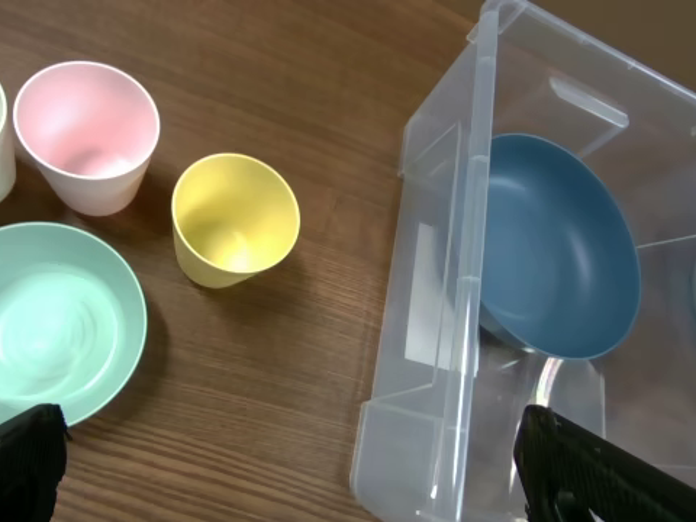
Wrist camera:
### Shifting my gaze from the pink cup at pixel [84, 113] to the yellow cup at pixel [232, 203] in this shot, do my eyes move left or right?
right

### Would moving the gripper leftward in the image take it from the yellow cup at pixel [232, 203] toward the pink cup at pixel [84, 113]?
yes

